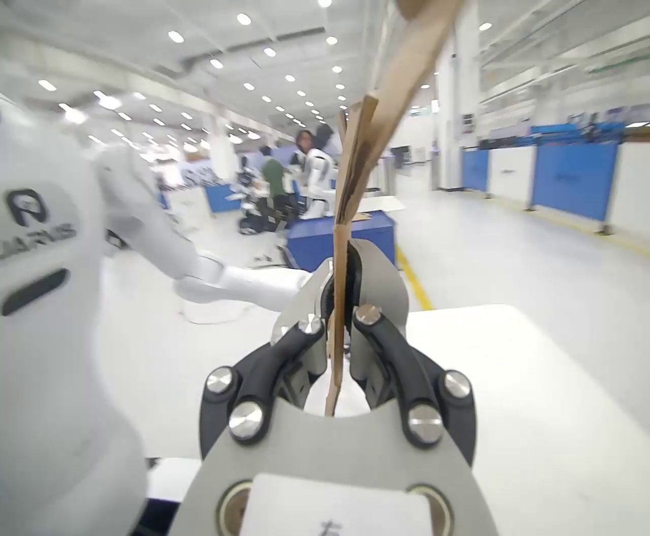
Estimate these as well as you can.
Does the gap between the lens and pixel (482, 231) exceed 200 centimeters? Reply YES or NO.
YES.
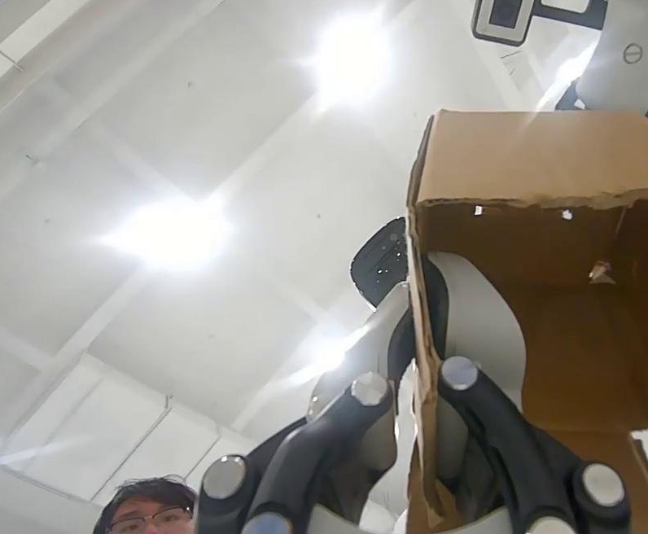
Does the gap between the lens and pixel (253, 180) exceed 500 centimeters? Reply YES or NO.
NO.
